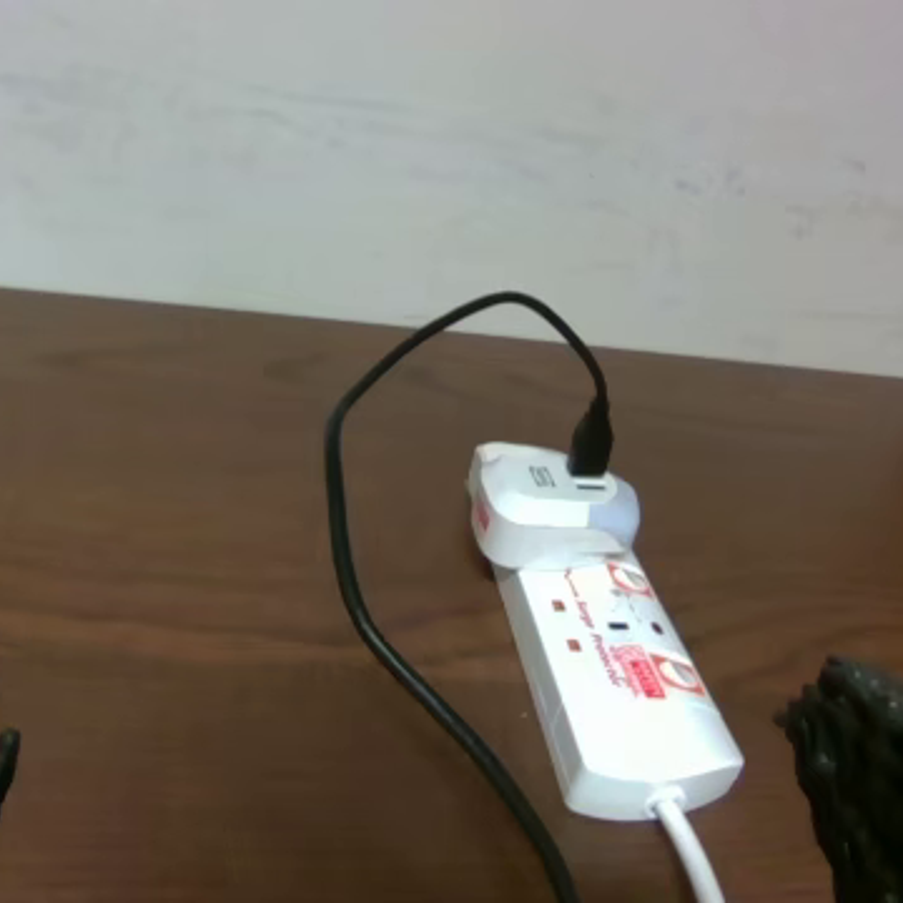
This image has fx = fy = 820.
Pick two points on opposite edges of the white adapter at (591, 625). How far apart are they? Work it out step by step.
True size ≈ 16.2 cm
Opposite edges: (518, 447), (679, 839)
Apparent size = √((679 - 518)² + (839 - 447)²) = 424 px
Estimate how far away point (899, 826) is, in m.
0.08
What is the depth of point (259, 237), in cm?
58.2
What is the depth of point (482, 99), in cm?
54.1
